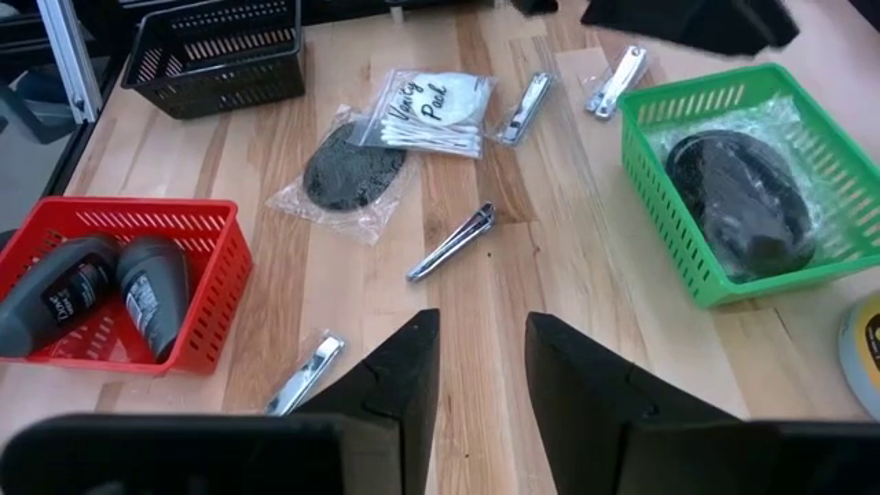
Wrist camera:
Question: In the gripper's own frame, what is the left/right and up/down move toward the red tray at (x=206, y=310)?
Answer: 6.0 inches to the left / 2.9 inches down.

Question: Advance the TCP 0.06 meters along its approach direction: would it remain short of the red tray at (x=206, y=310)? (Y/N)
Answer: Y.

